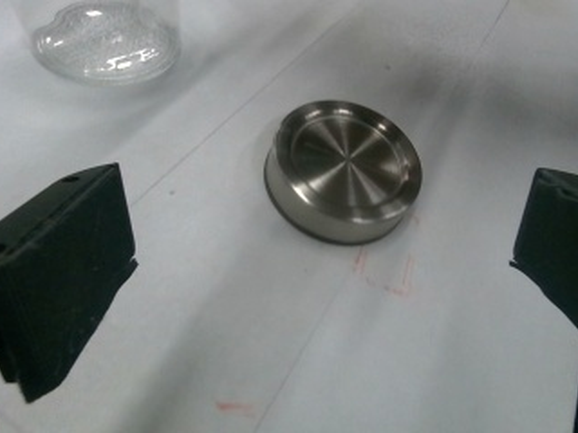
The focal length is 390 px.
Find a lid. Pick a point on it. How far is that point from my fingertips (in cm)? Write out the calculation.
Where the fingertips would meet: at (317, 199), depth: about 10.8 cm
Lid: at (344, 168), depth: about 17.9 cm
Ahead = object depth - fingertip depth = 17.9 - 10.8 = 7.1 cm
Right of the fingertips: about 1.5 cm
Down from the fingertips: about -1.7 cm
Total distance = sqrt(ahead^2 + right^2 + down^2) = sqrt(7.1^2 + 1.5^2 + (-1.7)^2) = 7.5 cm
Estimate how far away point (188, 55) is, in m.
0.22
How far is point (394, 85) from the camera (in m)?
0.24
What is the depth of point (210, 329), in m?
0.15
